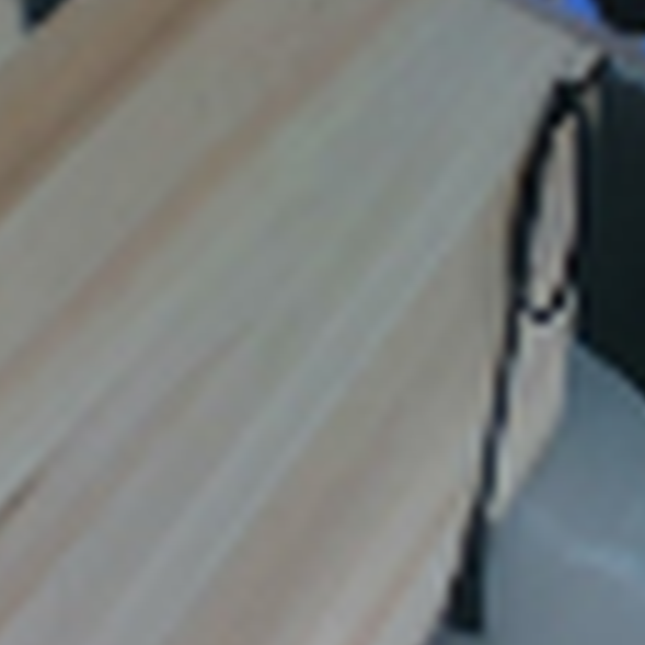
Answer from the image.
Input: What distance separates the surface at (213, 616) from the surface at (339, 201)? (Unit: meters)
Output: 0.134 m
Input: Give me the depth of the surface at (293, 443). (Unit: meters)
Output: 0.589 m
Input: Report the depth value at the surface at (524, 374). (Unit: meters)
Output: 0.797 m
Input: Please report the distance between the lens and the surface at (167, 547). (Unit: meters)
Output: 0.528 m
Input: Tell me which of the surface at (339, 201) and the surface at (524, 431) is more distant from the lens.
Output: the surface at (524, 431)
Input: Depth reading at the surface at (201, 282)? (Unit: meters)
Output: 0.496 m
